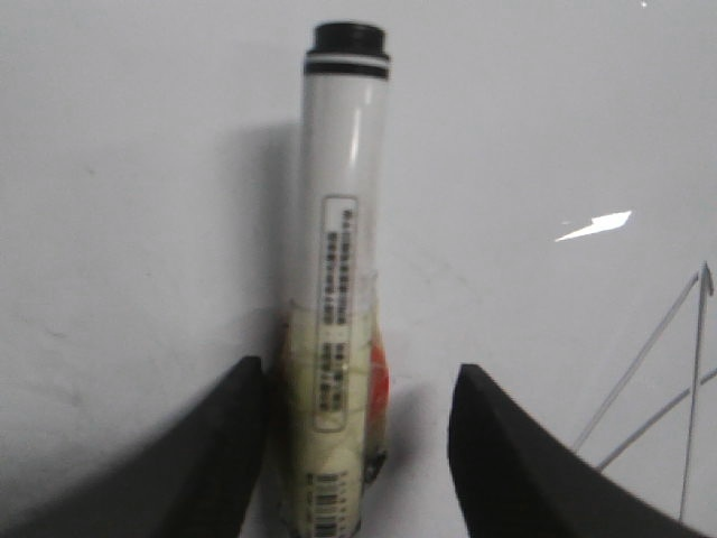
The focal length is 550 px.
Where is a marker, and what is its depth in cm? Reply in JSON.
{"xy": [334, 364], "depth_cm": 9.2}
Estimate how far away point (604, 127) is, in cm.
13.9
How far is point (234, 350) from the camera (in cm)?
11.3
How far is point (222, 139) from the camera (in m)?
0.11
